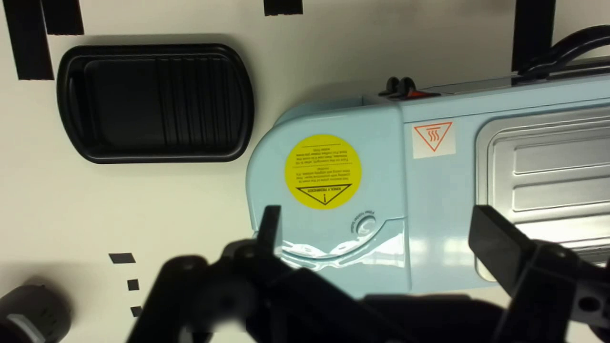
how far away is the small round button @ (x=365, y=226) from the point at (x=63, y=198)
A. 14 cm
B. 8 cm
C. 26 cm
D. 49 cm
D.
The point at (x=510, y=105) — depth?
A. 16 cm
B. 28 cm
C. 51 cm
B.
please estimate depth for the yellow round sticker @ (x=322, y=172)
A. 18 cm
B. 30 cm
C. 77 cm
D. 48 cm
B.
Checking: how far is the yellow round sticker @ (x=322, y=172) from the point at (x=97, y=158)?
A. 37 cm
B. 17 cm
A.
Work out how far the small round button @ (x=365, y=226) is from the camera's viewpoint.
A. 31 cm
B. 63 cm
A.
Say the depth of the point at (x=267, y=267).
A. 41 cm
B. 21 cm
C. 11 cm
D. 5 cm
C.
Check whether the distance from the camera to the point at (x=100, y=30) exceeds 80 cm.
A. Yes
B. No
B.
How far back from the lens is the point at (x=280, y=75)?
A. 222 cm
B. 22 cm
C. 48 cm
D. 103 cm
C.
